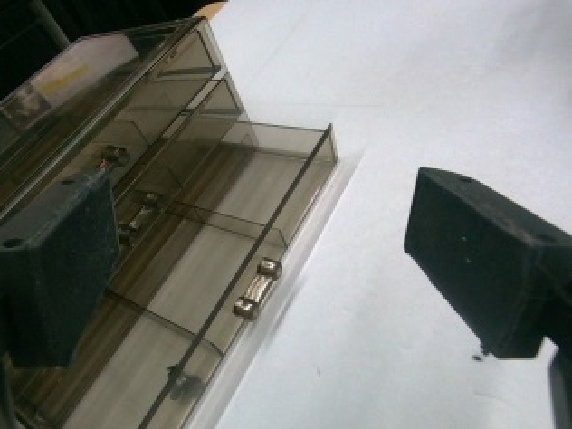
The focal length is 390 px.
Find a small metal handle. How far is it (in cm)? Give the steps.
Pixel: (248, 303)
Opposite edges: (242, 316), (273, 261)
Size in pixels = √((273 - 242)² + (316 - 261)²) = 63 px
Real size ≈ 3.2 cm
Distance = focal length × real size / size in pixels = 390 × 3.2 / 63 = 19.8 cm
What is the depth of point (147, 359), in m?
0.215
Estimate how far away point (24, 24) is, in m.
1.320
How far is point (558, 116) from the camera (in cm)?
22.4
